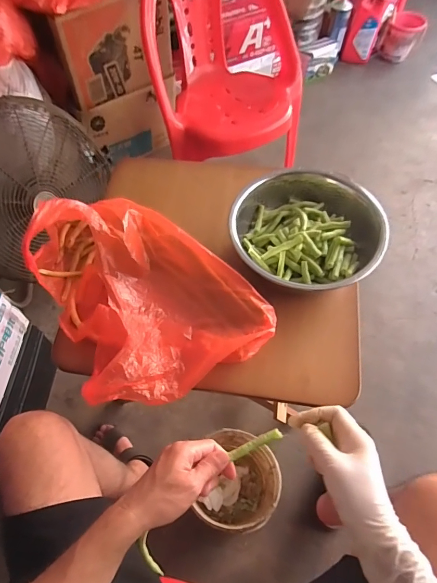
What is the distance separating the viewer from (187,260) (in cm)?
58.1

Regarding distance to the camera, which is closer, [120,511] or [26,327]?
[120,511]

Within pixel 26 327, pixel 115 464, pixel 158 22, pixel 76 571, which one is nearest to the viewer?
pixel 76 571

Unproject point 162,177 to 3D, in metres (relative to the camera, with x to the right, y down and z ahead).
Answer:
(-0.117, -0.220, 0.770)

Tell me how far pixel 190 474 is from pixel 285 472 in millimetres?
596

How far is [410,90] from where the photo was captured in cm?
191.3

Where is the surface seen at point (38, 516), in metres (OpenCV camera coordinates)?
(-0.235, 0.292, 0.415)

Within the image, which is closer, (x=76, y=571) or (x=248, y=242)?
(x=76, y=571)

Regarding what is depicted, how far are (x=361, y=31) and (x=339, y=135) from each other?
2.056 feet

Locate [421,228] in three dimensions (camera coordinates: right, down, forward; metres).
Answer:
(0.702, -0.203, 1.406)

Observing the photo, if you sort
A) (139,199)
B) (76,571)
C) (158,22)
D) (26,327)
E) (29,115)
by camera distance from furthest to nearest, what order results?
1. (158,22)
2. (29,115)
3. (26,327)
4. (139,199)
5. (76,571)

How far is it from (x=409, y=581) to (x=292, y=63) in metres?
1.36

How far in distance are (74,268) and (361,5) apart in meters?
1.93

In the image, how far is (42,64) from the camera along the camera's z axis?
1263mm

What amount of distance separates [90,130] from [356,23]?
4.454 feet

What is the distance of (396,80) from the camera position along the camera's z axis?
196.1 cm

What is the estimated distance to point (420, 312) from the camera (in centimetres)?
118.3

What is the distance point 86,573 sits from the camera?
0.30 metres

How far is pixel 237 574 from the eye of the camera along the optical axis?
0.77 meters

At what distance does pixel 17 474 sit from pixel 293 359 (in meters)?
0.41

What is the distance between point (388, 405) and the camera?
3.189 feet

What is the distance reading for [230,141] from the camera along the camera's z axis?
4.005ft
